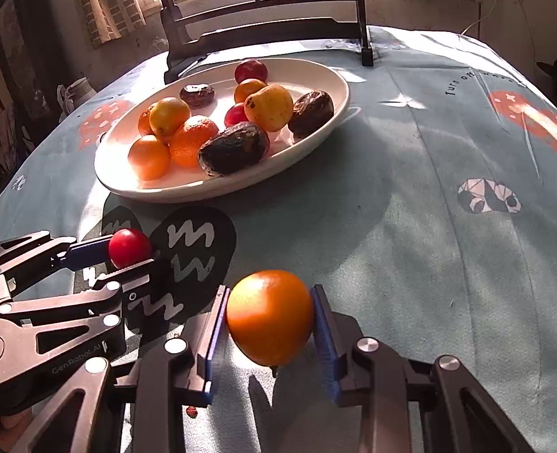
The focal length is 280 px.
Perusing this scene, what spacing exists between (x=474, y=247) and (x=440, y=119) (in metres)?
0.142

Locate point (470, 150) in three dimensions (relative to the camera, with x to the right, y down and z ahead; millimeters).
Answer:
(156, -60, 179)

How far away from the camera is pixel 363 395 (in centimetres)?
6.5

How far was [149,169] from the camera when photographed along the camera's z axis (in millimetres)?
206

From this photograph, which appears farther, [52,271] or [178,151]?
[178,151]

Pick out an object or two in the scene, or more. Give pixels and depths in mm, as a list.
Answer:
- red round fruit (129,248): 161 mm
- light blue patterned cloth (455,245): 140 mm
- white oval plate (316,133): 175 mm

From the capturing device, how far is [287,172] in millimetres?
210

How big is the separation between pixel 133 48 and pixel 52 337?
4.670 ft

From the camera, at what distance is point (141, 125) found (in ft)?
0.796

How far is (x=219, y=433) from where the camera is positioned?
10.4 cm

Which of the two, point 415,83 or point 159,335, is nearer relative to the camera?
point 159,335

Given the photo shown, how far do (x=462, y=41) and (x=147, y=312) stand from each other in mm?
686

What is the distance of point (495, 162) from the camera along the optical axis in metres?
0.165

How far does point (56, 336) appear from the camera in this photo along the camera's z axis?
0.261 feet

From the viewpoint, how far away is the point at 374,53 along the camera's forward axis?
1.200 ft

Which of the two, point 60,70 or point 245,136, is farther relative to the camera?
point 60,70

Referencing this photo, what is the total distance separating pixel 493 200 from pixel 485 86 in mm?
231

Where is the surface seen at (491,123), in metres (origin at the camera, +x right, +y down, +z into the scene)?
(0.211, -0.100, 0.199)
